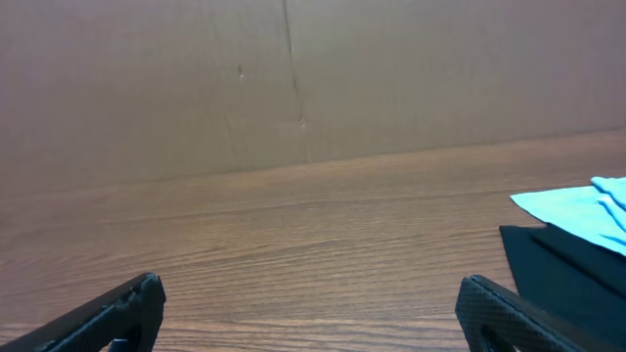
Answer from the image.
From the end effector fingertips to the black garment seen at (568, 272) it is 32.5cm.
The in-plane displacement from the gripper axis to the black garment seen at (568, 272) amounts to 24.5cm right and 13.8cm down.
